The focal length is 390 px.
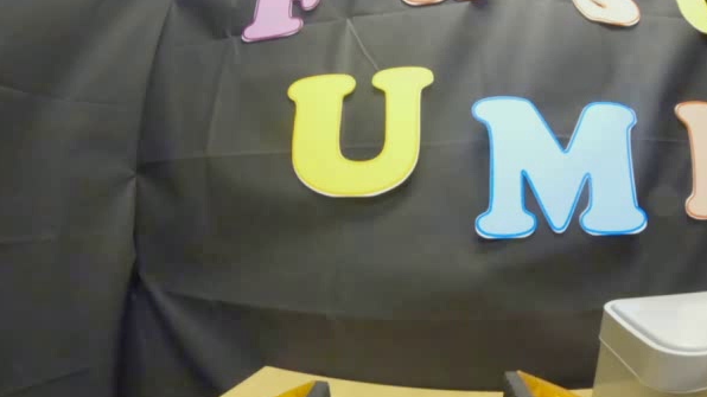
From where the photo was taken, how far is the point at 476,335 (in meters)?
0.768

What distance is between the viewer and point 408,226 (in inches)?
32.43

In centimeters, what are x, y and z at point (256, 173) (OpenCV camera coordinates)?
(-24.8, -7.3, 94.7)

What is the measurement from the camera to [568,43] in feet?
2.486

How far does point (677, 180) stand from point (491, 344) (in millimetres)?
627

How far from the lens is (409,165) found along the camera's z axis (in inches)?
32.88

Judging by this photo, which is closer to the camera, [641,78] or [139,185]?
[641,78]

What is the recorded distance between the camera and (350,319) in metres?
0.861

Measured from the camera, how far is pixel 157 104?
3.577 feet

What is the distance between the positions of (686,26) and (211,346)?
173.5 cm

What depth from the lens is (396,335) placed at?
0.826m

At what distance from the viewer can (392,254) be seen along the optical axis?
0.832m

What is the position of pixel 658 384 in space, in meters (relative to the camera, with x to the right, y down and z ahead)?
(0.312, 0.222, 0.254)

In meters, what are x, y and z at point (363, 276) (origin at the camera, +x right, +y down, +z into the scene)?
(0.021, 0.203, 0.850)

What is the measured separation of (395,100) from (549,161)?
386 mm

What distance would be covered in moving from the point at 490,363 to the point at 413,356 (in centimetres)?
18.4

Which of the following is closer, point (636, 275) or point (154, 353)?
point (636, 275)

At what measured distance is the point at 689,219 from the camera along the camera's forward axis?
624mm

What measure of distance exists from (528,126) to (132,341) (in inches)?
52.20

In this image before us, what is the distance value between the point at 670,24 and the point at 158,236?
5.403ft
